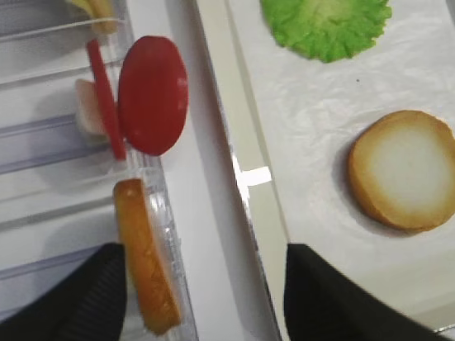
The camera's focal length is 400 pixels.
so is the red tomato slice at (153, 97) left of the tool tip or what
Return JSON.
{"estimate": true}

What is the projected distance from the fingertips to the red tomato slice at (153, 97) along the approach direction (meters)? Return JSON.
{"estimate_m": 0.176}

